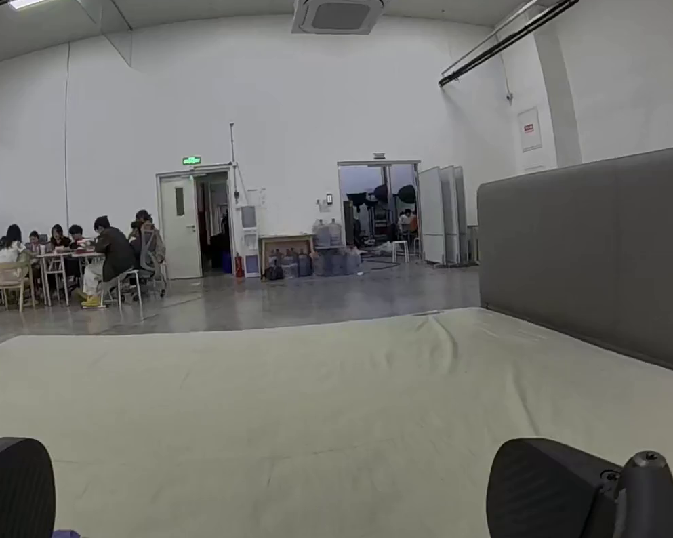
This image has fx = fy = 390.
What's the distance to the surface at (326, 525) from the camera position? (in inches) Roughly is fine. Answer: 17
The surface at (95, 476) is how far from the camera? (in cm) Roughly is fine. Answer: 47
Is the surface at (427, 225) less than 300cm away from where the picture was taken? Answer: No.
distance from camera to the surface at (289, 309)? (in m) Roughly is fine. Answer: 4.24
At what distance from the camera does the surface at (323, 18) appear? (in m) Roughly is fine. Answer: 3.87
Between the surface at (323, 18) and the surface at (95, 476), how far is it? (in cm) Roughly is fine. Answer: 469
